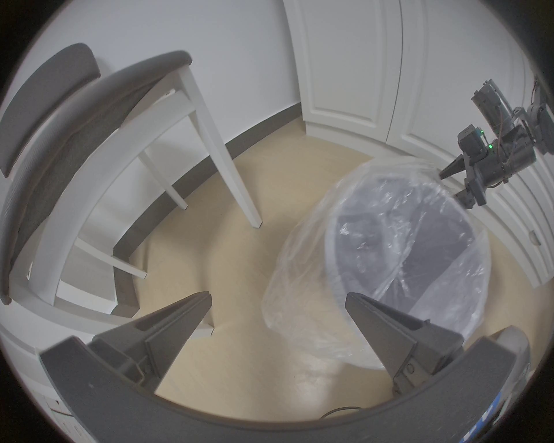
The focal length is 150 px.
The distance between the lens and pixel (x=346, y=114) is 47.9cm.
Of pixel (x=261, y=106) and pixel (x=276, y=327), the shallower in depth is pixel (x=276, y=327).
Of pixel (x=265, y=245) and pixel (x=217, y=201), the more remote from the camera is pixel (x=217, y=201).
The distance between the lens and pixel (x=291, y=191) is 51.8cm.
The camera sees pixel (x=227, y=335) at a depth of 30.5cm.
